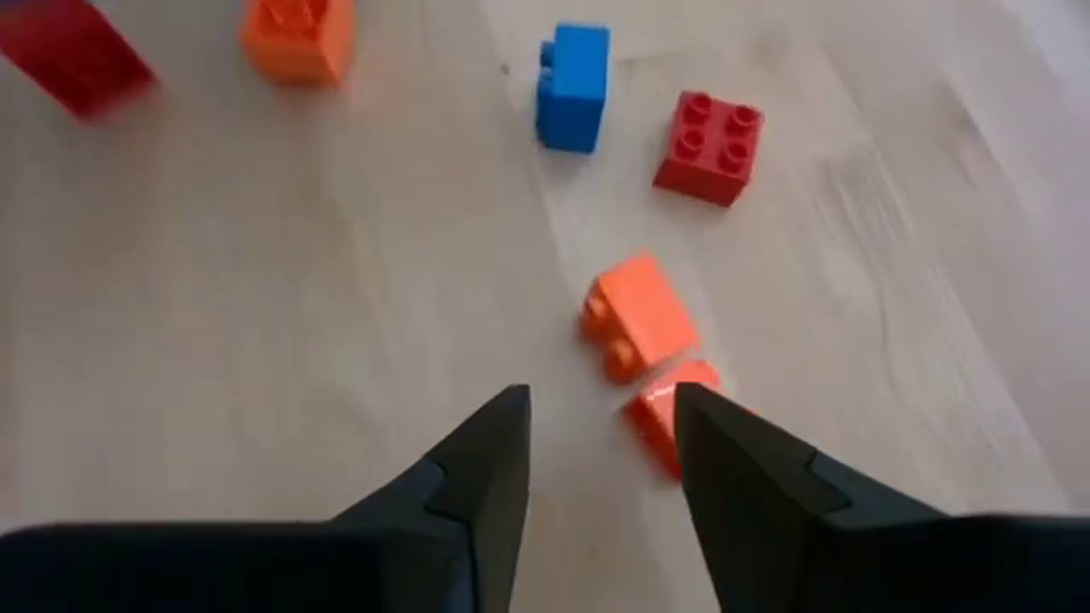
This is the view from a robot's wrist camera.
Question: Hey, how wide's the red block @ <705, 169> in cm? Leave out the unit.
Answer: 3.1

Question: Depth reading at the red block @ <705, 169> in cm? Leave out the unit.
Answer: 19.6

Question: what is distance of the orange block @ <297, 31> to the camera
[cm] Leave out the unit.
Answer: 20.1

